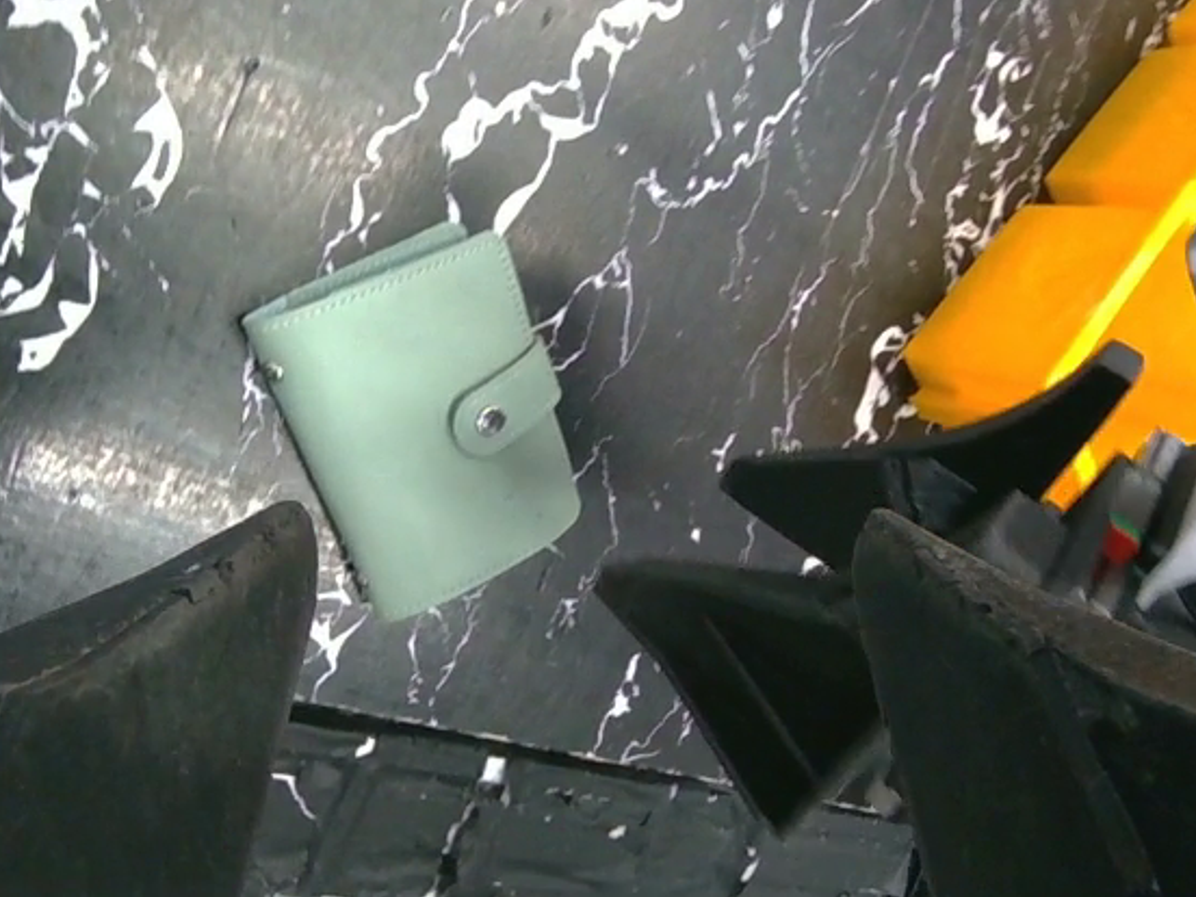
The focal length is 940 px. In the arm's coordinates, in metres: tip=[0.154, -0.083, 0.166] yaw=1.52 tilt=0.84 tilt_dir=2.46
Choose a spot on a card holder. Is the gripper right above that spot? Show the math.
Card holder: pixel (399, 347)
Spot straight below the gripper: (316, 385)
Offset right in the image: about 0.025 m
Offset up in the image: about 0.009 m
Image right, in the arm's axes = (cos(yaw), sin(yaw)) = (cos(1.52), sin(1.52)) = (0.051, 0.999)
Image up, in the arm's axes = (-sin(yaw), cos(yaw)) = (-0.999, 0.051)
Move = offset right * image right + offset up * image up = 0.025 * (0.051, 0.999) + 0.009 * (-0.999, 0.051) = (-0.008, 0.025) m
Goal = tip + move = (0.154, -0.083) + (-0.008, 0.025) = (0.146, -0.058) m
Distance to move = sqrt((-0.008)^2 + 0.025^2) = 0.026 m
Lined up (within 0.02 m)? 0.026 >= 0.02, so no
